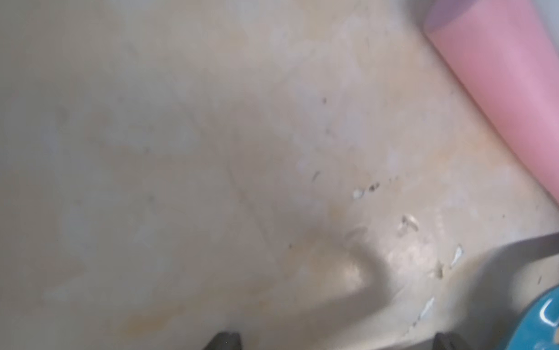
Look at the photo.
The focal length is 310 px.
depth of the point at (362,23) - 8.5 cm
the point at (413,334) / the point at (337,32) distance - 10.1 cm
distance camera to the point at (337,32) - 8.5 cm
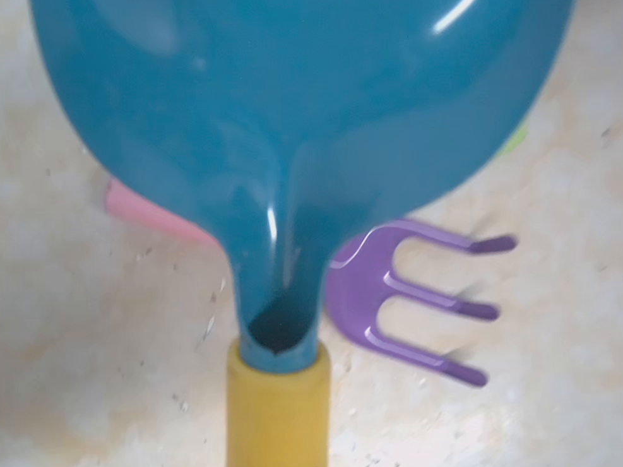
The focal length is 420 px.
depth of the point at (117,429) - 20.0 cm
the point at (610,222) / the point at (591,218) distance - 1.1 cm
distance camera to the point at (172,322) - 21.3 cm
